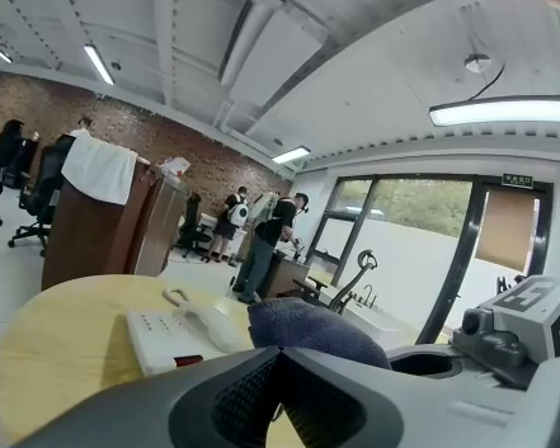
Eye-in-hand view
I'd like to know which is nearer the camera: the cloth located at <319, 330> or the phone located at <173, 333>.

cloth

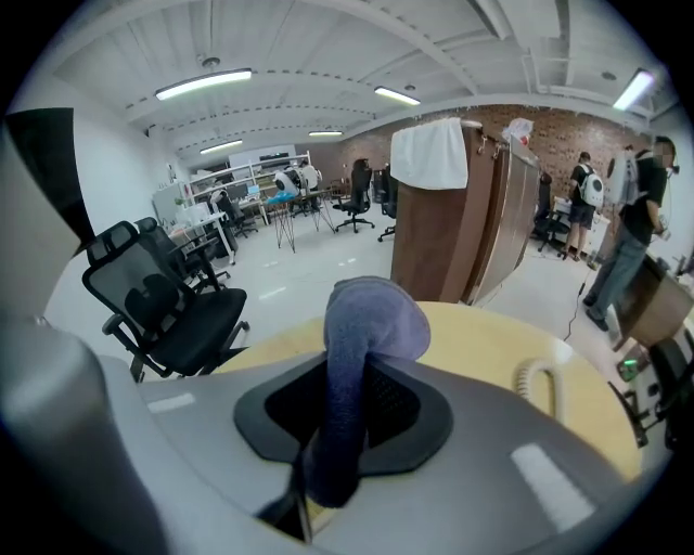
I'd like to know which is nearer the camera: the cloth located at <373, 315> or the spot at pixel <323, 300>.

cloth located at <373, 315>

